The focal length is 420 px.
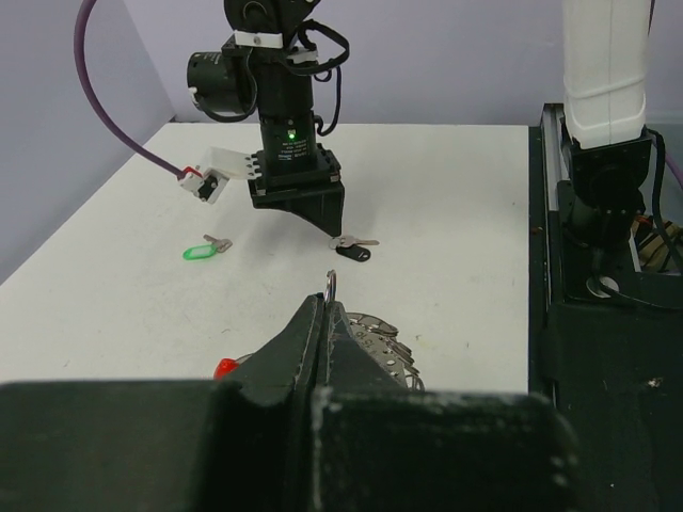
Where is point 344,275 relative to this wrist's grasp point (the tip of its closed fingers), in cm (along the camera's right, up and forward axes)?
(1.1, -0.1, 35.5)

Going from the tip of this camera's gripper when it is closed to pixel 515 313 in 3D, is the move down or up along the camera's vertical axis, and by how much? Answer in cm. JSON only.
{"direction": "down", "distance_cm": 3.7}

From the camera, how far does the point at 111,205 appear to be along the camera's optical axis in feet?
2.278

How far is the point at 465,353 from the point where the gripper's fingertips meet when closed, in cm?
30.2

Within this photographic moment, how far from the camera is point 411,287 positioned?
477 millimetres

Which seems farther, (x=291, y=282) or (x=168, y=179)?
(x=168, y=179)

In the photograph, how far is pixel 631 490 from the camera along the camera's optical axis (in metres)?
0.313

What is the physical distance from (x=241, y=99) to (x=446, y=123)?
1.517ft

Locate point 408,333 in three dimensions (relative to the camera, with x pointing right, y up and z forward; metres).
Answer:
(0.072, -0.075, 0.437)

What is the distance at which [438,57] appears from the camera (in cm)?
67.7

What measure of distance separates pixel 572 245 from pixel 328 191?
0.933 ft

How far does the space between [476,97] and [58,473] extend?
77.9 cm

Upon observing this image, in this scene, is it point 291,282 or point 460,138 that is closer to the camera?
point 291,282

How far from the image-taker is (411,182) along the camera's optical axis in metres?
0.608

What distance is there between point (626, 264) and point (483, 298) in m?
0.157

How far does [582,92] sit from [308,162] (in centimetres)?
25.7

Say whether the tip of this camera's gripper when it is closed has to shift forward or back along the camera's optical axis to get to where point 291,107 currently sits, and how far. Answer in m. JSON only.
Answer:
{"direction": "forward", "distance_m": 0.250}

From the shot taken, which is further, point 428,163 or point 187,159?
point 187,159

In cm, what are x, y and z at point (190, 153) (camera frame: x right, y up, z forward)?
(-27.6, 20.0, 77.5)

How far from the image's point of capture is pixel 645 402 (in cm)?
35.4

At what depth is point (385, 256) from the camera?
1.692 ft

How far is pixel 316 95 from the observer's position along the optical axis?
786 millimetres

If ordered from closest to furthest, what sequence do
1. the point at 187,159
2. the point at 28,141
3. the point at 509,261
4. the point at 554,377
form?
the point at 554,377, the point at 509,261, the point at 28,141, the point at 187,159

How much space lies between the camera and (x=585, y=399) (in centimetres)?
36.4

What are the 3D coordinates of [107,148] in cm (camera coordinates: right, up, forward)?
(-42.6, 20.6, 76.3)

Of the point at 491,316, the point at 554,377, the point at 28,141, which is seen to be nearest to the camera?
the point at 554,377

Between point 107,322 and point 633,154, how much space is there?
593mm
